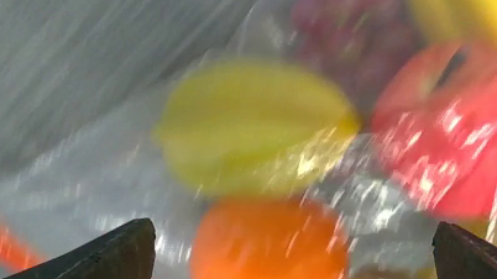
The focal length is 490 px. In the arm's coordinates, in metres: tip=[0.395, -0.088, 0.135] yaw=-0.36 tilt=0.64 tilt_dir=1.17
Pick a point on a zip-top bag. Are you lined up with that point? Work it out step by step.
Zip-top bag: at (312, 173)
Going straight down, the gripper lands at: (289, 185)
Gap right in the image ~ 0.010 m
Gap up in the image ~ 0.006 m
Image right, in the arm's axes = (cos(yaw), sin(yaw)) = (cos(-0.36), sin(-0.36)) = (0.936, -0.352)
Image up, in the arm's axes = (-sin(yaw), cos(yaw)) = (0.352, 0.936)
Move = gap right * image right + gap up * image up = 0.010 * (0.936, -0.352) + 0.006 * (0.352, 0.936) = (0.011, 0.002) m
Goal = tip + move = (0.395, -0.088) + (0.011, 0.002) = (0.406, -0.086) m
Distance to move = sqrt(0.011**2 + 0.002**2) = 0.011 m
Lined up (within 0.02 m)? 0.011 < 0.02, so yes
